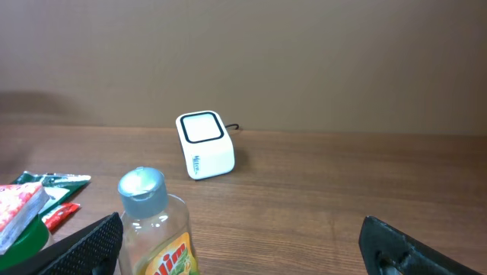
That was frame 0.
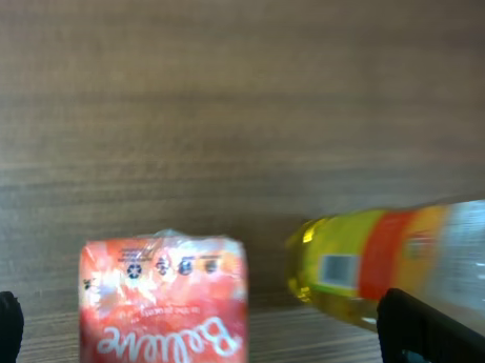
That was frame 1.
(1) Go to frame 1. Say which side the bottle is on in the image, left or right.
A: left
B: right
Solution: B: right
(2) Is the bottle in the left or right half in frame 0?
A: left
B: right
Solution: A: left
